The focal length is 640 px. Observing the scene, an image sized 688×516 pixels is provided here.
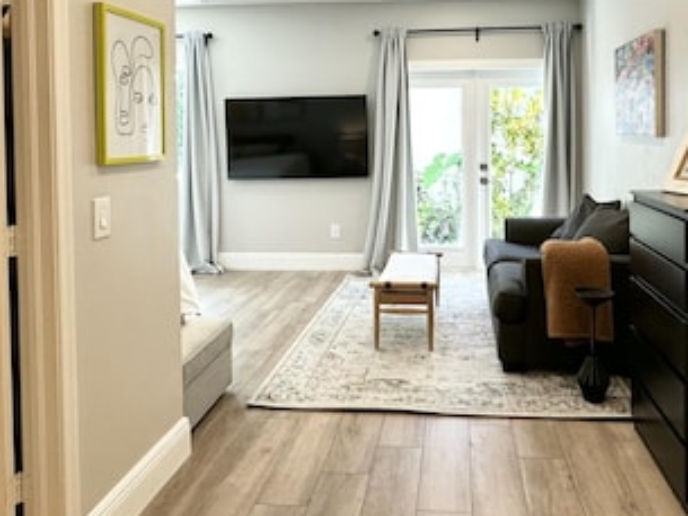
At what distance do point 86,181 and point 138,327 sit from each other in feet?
2.07

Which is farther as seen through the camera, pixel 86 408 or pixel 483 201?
pixel 483 201

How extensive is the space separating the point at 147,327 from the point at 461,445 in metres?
1.42

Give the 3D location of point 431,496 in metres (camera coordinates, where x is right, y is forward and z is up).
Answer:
(0.34, 2.56, -0.86)

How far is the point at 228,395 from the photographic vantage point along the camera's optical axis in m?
3.62

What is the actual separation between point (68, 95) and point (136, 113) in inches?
16.0

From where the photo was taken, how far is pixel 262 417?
3311 millimetres

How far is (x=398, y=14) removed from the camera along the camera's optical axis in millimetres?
6085

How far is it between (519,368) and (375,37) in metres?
3.78

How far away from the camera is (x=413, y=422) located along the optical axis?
3175mm

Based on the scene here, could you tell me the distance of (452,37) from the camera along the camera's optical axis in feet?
19.8

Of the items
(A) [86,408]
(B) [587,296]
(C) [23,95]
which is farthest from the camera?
(B) [587,296]

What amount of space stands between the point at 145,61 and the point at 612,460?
8.07ft

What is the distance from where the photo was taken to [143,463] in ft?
8.44

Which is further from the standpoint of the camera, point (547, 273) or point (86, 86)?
point (547, 273)

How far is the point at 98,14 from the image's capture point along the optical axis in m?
2.03

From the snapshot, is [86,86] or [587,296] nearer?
[86,86]

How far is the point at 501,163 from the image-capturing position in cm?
627

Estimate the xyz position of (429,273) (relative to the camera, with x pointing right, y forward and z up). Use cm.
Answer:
(57, 421, -8)

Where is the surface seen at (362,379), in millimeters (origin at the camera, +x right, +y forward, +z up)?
(118, 3679, -632)

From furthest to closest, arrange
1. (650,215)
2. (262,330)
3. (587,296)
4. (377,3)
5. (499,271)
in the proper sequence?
(377,3) → (262,330) → (499,271) → (587,296) → (650,215)

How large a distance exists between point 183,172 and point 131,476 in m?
4.67

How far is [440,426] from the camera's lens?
10.2 ft
